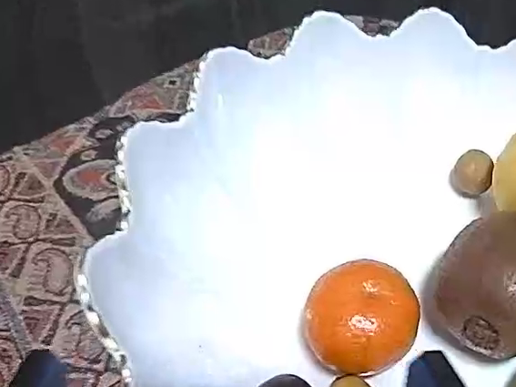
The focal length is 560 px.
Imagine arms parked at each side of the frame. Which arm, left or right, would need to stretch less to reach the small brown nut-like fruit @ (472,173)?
right
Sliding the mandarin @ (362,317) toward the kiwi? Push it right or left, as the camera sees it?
right
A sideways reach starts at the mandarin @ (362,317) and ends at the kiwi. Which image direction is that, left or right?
right
